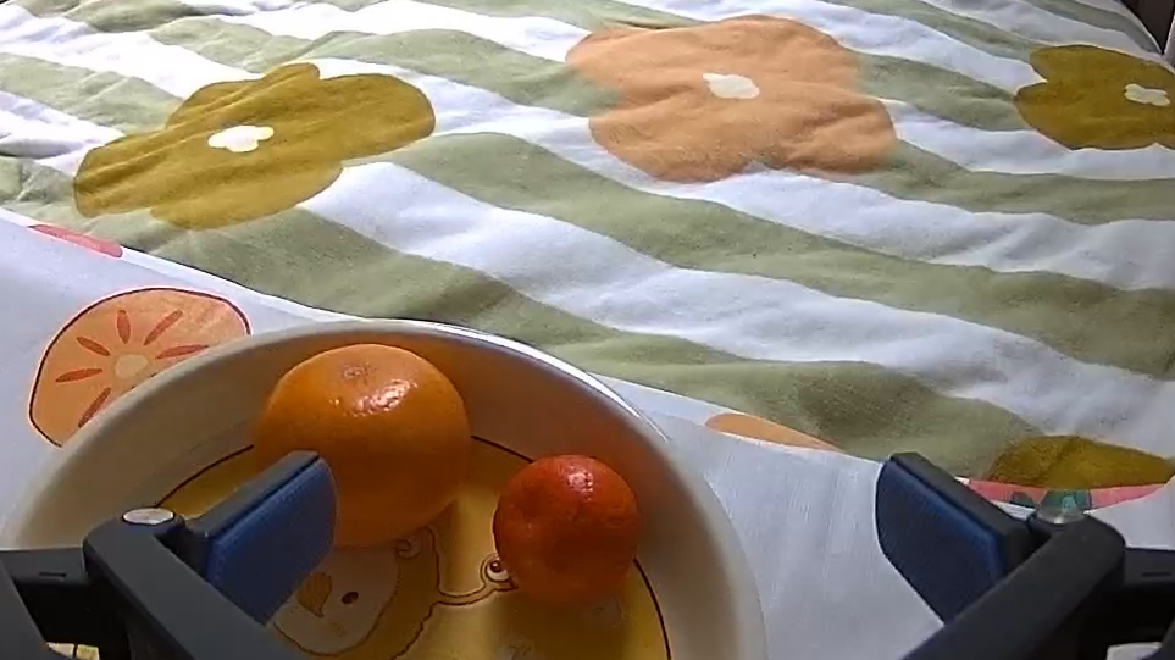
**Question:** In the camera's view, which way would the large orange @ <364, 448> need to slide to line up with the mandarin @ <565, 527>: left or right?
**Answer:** right

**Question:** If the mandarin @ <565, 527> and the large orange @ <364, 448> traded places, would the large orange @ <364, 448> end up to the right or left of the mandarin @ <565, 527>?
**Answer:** right

